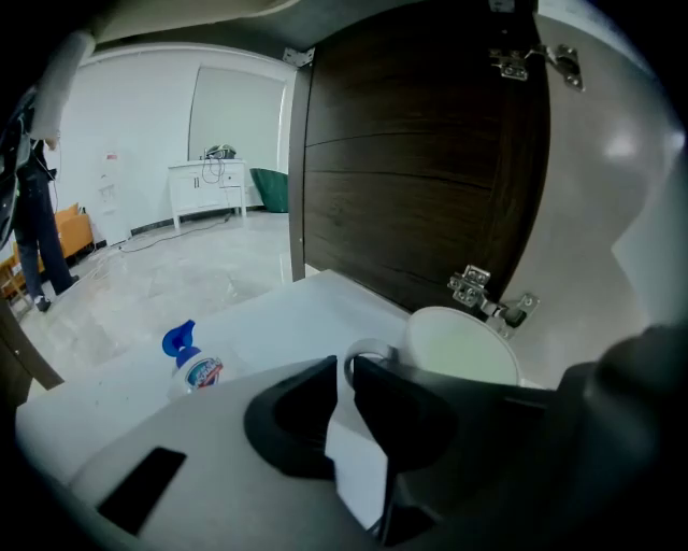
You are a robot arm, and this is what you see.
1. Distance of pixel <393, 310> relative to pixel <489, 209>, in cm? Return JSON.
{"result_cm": 18.9}
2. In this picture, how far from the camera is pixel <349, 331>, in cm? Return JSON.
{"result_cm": 20.0}
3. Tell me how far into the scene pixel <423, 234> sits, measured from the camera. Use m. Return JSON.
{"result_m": 0.200}
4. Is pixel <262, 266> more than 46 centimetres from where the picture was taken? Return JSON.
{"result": true}
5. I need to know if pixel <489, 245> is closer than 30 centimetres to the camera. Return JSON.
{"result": true}
